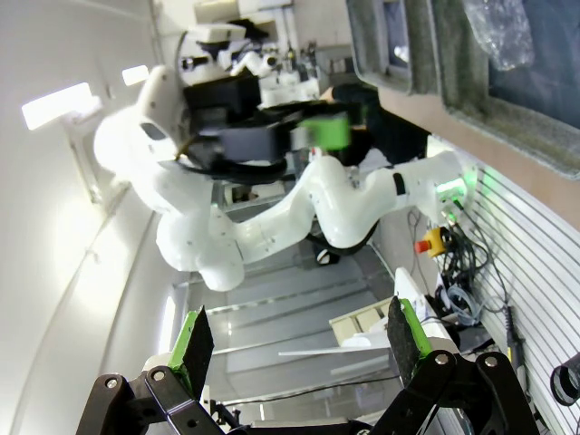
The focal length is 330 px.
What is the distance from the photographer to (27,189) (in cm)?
157.6

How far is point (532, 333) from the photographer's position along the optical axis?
581 mm

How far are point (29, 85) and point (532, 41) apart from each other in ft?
8.637

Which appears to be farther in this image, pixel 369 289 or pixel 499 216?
pixel 369 289

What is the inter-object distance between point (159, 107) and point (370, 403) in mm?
3165

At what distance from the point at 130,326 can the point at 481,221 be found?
2.576 metres

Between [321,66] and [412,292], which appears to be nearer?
[412,292]

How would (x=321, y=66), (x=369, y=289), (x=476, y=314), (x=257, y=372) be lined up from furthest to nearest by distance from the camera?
(x=369, y=289)
(x=257, y=372)
(x=321, y=66)
(x=476, y=314)

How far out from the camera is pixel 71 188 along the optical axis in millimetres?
2051

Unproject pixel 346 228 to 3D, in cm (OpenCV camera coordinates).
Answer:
(13.0, 0.3, 73.0)

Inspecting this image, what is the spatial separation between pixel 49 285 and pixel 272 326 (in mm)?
2506

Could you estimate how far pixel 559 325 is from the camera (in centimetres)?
49.0

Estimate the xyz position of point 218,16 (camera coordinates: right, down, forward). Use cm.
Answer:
(-111.7, -340.2, 451.8)

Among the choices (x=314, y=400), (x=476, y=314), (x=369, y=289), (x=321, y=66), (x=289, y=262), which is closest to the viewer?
(x=476, y=314)

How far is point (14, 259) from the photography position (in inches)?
54.08

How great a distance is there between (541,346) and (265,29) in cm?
554.0

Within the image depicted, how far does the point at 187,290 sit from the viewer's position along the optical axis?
383.4 centimetres

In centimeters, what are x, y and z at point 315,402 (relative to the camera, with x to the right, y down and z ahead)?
(26.5, 167.6, 286.6)

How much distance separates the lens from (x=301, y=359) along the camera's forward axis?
3257 millimetres

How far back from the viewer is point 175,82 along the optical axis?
0.948ft

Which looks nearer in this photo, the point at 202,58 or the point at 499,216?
the point at 202,58

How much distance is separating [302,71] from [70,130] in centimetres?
184.1

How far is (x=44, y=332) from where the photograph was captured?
4.804 ft
